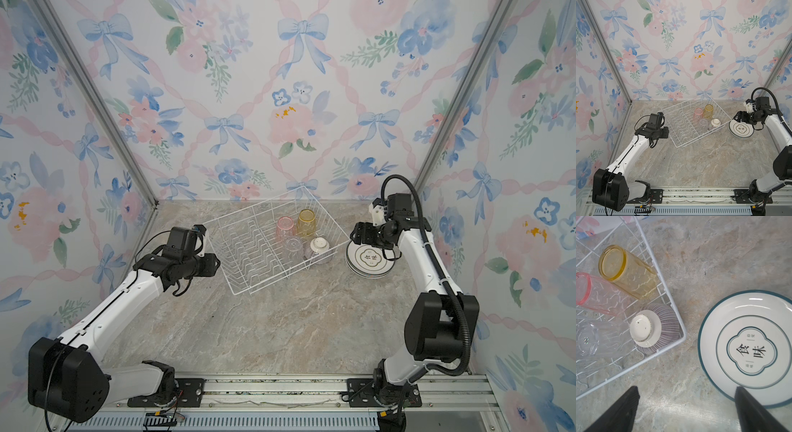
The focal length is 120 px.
Do we move right or left to line up with the pink tumbler at (596, 294)? Tell me briefly.
=> Confirmed: left.
Horizontal alignment with the yellow tumbler at (629, 272) requires moving which way, left or right? Tell me briefly.
=> Left, as far as I can tell.
In the wrist cam view, is the pink tumbler at (596, 294) up or down from where the gripper points, and by how much? Tell me briefly.
=> Offset is 27 millimetres up.
